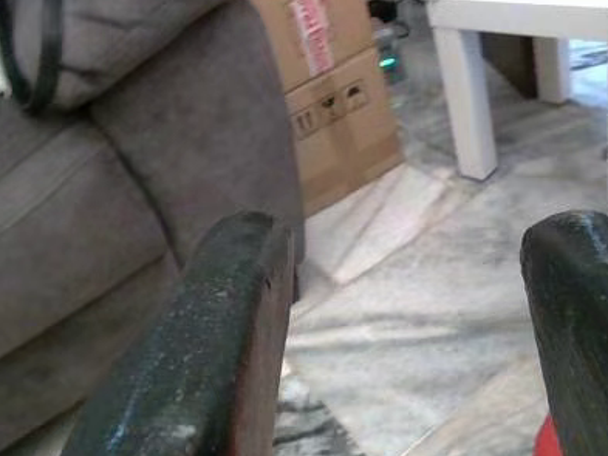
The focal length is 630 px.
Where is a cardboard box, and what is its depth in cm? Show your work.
Position in the image: (344, 121)
Opposite edges: (331, 73), (355, 190)
Apparent size = sqrt((355 - 331)^2 + (190 - 73)^2) = 119 px
Real size: about 21.9 cm
Distance = focal length * real size / apparent size = 630 * 21.9 / 119 = 115.9 cm
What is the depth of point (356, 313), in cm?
91.3
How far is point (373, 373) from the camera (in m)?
0.822
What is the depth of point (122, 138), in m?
0.693
